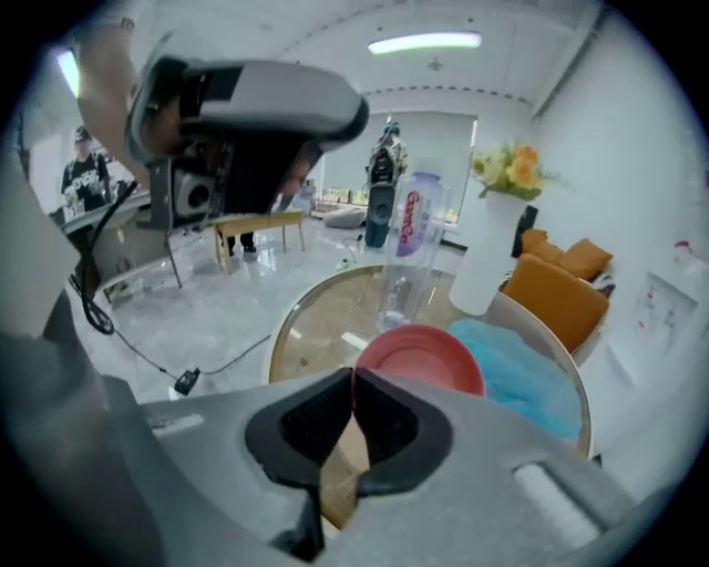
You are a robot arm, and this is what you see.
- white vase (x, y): 487,259
